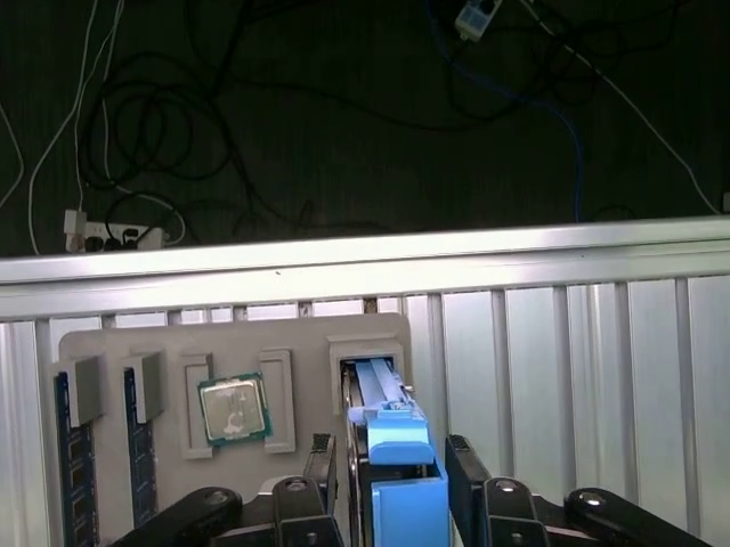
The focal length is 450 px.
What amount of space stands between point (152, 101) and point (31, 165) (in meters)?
0.34

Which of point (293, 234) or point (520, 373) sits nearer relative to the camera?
point (520, 373)

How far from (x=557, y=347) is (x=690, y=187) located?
1174mm

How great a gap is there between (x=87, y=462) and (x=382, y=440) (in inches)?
8.49

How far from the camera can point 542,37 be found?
113.3cm

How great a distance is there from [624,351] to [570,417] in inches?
2.15

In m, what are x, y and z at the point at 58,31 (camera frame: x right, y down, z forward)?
(-0.752, -0.610, 1.095)

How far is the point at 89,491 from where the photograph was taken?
0.844 feet

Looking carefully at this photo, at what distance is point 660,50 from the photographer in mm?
1146

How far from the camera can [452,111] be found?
1.13m

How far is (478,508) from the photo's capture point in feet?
0.35

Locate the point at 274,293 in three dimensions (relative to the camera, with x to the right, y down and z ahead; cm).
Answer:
(-5.5, 0.9, 27.6)

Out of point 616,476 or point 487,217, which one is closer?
point 616,476

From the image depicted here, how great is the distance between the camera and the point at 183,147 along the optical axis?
1.11 meters

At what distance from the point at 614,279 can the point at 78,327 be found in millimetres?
333

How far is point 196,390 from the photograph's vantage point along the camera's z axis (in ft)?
0.85

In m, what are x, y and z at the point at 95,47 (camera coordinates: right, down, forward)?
(-0.664, -0.572, 1.097)

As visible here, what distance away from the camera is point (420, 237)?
0.914ft

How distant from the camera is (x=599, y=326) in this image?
28.5 cm

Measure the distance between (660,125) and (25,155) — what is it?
1.60 meters

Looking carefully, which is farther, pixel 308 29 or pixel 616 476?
pixel 308 29
